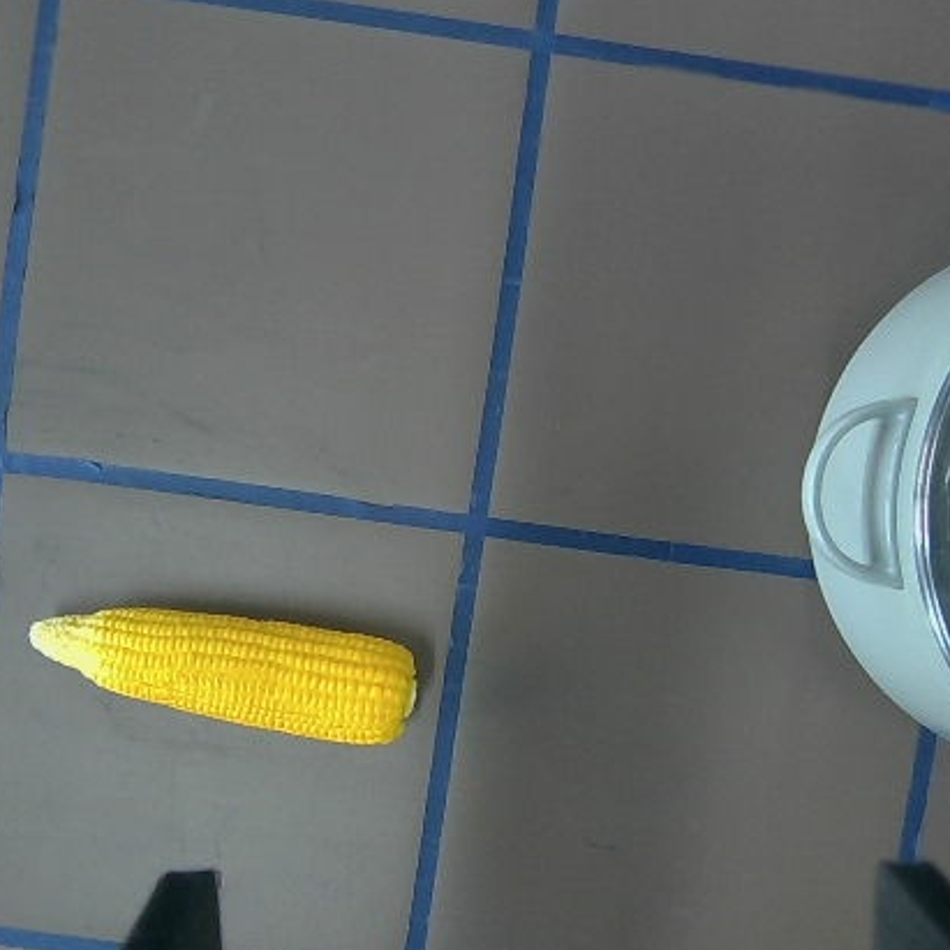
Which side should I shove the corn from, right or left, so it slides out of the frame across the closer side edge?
Right
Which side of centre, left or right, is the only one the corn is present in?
Left
